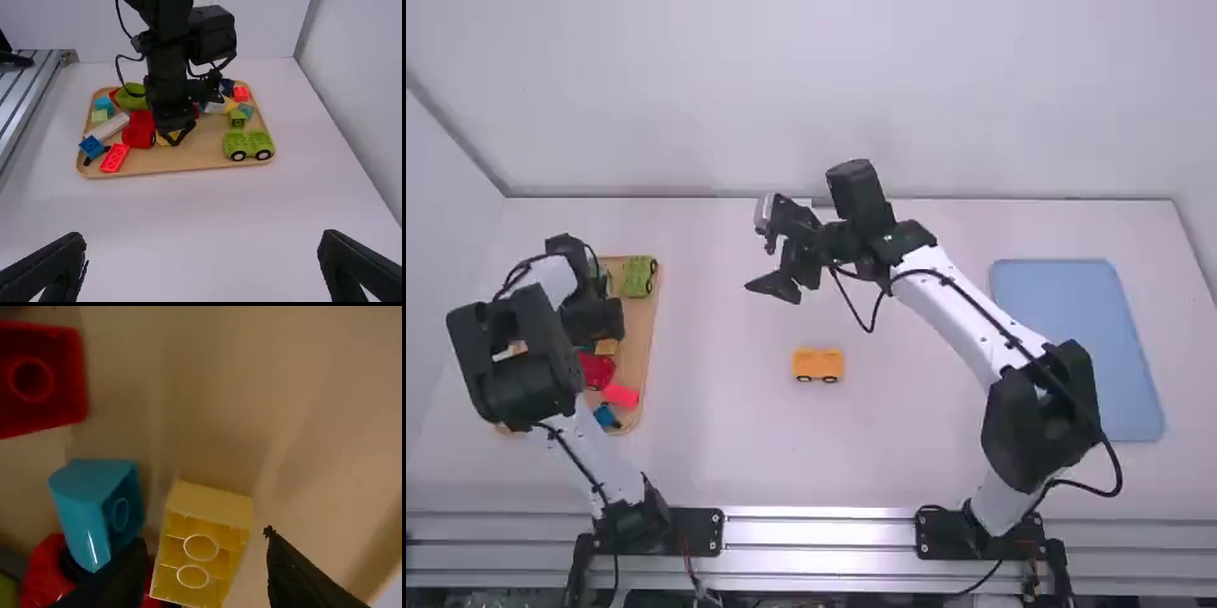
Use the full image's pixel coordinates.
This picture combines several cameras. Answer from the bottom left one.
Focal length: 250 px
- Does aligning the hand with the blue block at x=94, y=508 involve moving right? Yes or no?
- No
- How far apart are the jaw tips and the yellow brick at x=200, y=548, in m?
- approx 0.003 m
